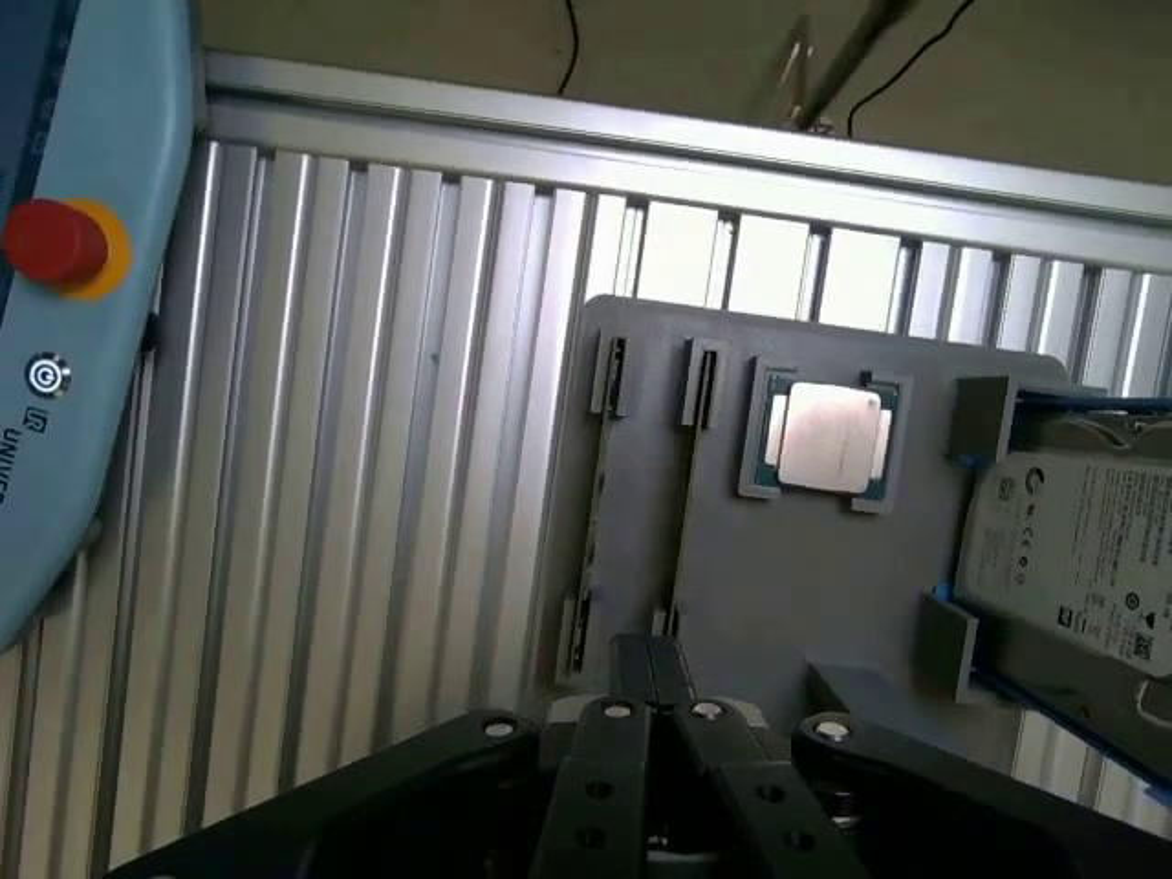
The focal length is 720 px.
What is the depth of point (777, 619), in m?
0.308
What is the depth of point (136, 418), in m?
0.311
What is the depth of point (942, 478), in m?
0.306
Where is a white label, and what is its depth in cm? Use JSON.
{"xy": [1068, 535], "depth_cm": 23.9}
